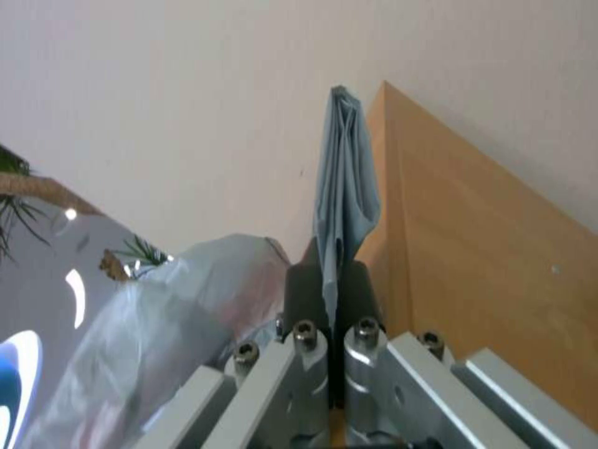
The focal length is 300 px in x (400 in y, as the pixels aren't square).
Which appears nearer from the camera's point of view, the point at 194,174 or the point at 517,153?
the point at 517,153

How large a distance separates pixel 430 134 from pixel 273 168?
22.9 cm

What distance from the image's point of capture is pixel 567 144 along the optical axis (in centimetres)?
34.7

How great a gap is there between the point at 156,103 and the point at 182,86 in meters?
0.052

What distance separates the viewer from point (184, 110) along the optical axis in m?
0.443

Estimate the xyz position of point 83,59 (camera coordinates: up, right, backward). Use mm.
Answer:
(185, -321, -446)

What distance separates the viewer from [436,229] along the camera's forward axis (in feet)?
0.603

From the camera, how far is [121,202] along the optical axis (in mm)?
548

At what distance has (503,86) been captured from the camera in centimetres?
33.8

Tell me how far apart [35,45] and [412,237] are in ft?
1.920

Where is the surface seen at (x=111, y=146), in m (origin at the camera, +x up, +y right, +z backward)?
(0.099, -0.313, -0.500)

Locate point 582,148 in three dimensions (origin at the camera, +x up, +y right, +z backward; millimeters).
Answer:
(66, 325, -345)

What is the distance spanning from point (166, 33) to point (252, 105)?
5.25 inches

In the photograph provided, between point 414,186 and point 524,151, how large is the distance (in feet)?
0.815

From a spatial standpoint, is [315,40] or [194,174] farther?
[194,174]

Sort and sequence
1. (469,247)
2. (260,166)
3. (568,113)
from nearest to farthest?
1. (469,247)
2. (568,113)
3. (260,166)

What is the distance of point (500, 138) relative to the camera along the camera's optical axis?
1.182 ft

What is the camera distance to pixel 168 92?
1.436 feet

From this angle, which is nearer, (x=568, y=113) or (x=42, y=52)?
(x=568, y=113)

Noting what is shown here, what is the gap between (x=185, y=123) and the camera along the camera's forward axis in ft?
1.481

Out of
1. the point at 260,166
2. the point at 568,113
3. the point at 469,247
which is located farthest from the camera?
the point at 260,166

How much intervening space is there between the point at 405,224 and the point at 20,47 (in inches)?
23.78

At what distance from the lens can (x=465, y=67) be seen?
1.113ft
